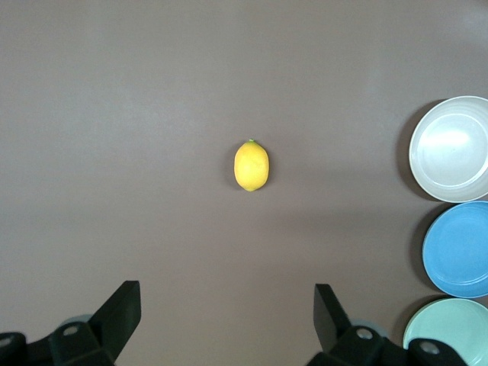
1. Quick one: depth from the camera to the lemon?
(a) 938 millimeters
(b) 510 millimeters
b
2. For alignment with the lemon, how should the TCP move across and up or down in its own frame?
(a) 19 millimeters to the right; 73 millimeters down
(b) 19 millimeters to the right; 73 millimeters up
b
